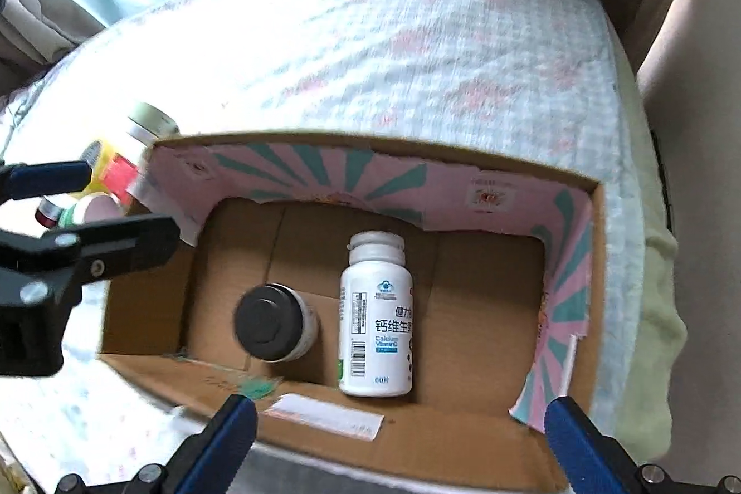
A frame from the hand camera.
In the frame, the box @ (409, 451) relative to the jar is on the right.
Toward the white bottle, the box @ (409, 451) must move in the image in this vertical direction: up.
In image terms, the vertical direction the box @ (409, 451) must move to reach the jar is up.
